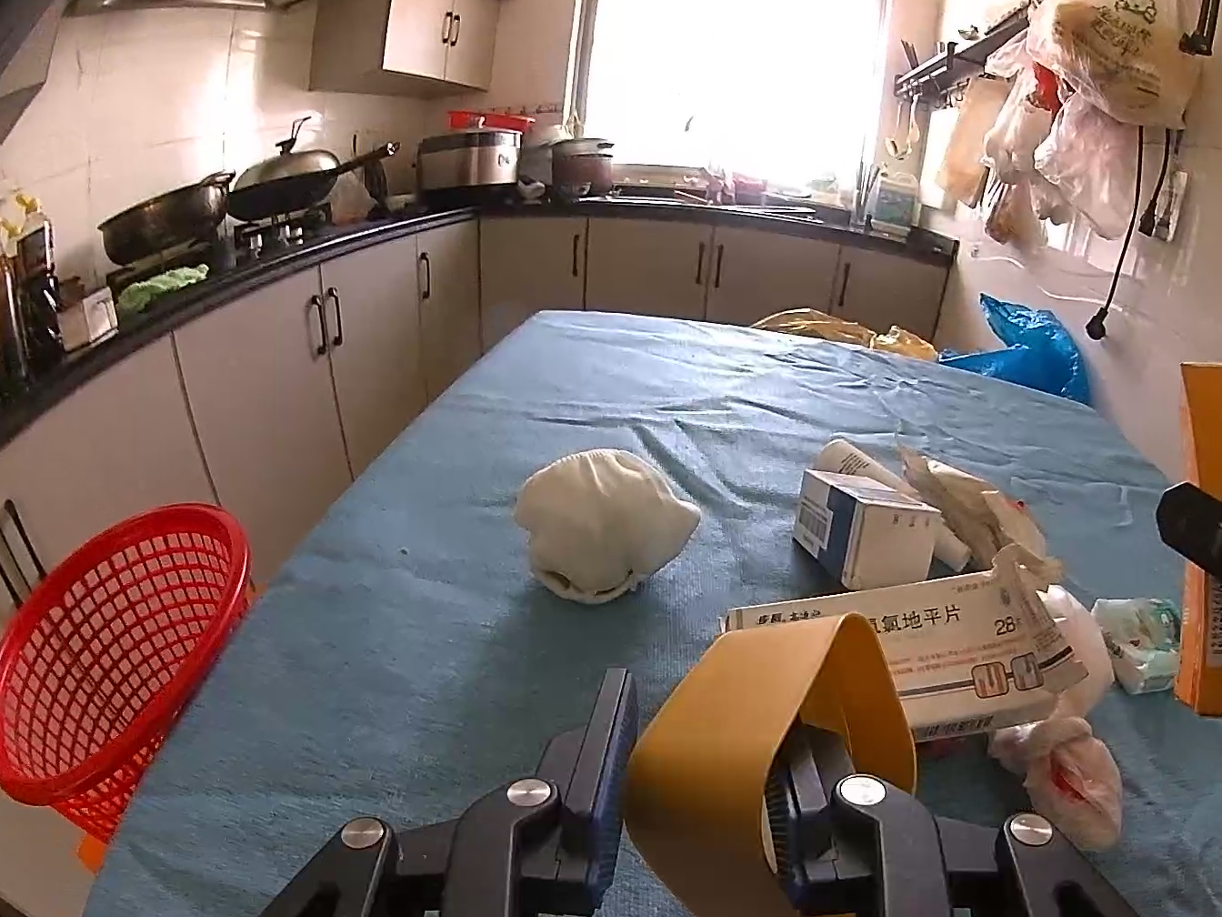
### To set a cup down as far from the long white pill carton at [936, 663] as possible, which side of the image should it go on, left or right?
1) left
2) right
1

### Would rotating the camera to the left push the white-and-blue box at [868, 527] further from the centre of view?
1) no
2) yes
2

